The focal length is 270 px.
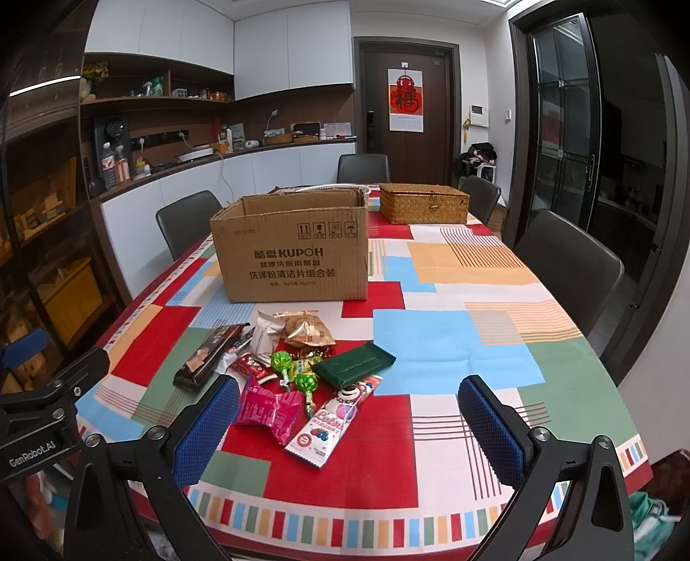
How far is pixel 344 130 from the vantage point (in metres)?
1.99

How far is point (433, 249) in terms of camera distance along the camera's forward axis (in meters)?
0.57

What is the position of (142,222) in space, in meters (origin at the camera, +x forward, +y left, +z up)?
(0.897, 0.928, 0.340)

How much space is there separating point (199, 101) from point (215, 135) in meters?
0.59

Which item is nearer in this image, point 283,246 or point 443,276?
point 283,246

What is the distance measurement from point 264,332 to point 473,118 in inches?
101.73

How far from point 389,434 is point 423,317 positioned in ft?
0.63

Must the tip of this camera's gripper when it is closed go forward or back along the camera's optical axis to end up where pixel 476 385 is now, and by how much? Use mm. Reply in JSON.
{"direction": "back", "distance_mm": 33}

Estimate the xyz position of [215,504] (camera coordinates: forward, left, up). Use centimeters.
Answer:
(16.0, 11.8, -18.4)

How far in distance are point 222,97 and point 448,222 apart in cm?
224.3

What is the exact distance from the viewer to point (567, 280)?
0.46 m

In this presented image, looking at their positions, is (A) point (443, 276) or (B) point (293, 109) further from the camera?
(B) point (293, 109)

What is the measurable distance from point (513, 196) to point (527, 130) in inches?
21.94

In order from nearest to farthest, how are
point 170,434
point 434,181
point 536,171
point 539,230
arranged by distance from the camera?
point 170,434 < point 539,230 < point 536,171 < point 434,181

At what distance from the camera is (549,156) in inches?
47.69

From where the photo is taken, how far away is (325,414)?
239 millimetres

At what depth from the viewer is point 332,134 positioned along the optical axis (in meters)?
2.01

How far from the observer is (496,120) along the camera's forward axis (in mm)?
1669

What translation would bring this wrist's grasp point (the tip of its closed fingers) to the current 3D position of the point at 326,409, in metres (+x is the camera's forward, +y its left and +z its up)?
(0.115, 0.023, -0.073)

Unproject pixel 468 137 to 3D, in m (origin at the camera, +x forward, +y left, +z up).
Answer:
(1.951, -1.103, 1.480)

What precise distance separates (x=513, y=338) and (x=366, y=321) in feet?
0.72

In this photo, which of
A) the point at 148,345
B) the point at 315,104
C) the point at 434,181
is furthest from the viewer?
the point at 434,181

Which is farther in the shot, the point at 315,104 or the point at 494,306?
the point at 315,104

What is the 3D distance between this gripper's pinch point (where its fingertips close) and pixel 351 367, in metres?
0.16

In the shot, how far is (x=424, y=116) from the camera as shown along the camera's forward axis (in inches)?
80.18

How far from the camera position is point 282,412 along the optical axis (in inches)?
8.95

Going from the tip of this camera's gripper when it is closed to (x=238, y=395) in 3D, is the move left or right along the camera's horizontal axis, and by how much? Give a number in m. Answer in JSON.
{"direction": "left", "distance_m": 0.051}
